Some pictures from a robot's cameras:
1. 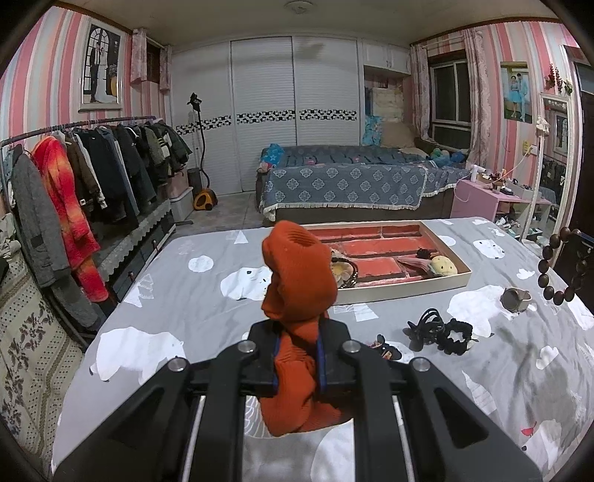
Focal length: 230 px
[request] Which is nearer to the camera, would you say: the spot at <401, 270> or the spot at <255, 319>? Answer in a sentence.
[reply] The spot at <255, 319> is closer.
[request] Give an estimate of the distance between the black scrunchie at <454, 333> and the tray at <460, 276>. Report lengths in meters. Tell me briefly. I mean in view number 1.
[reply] About 0.123 m apart.
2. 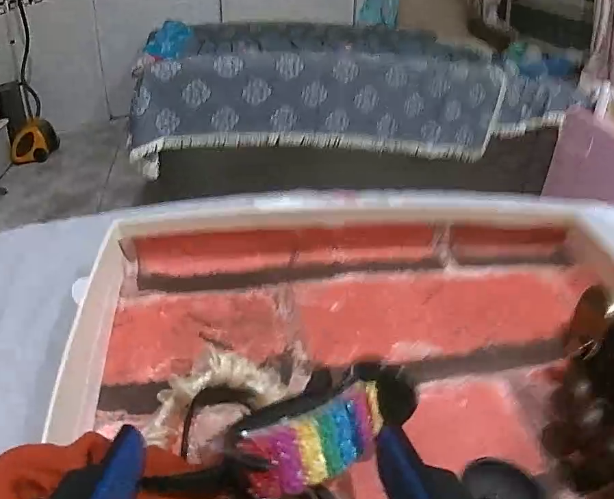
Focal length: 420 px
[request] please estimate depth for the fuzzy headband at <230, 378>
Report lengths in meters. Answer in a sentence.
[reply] The depth is 0.150 m.
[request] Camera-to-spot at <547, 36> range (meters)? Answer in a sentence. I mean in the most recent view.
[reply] I'd estimate 2.445 m.
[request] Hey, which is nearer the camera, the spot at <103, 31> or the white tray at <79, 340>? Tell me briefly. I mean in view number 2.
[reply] Should be the white tray at <79, 340>.
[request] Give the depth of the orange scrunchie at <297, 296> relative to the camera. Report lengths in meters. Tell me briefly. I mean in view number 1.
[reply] About 0.082 m.
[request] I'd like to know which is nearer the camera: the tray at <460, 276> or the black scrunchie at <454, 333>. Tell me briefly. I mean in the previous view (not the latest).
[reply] The black scrunchie, I think.
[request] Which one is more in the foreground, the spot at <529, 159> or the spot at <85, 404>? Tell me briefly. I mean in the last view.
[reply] the spot at <85, 404>
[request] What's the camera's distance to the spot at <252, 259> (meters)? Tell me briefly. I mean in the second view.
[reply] Maybe 0.253 m.
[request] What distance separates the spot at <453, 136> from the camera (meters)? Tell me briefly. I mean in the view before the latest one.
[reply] Somewhere near 2.472 m.
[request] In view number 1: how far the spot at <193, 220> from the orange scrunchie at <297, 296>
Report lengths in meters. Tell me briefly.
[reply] approx 2.942 m
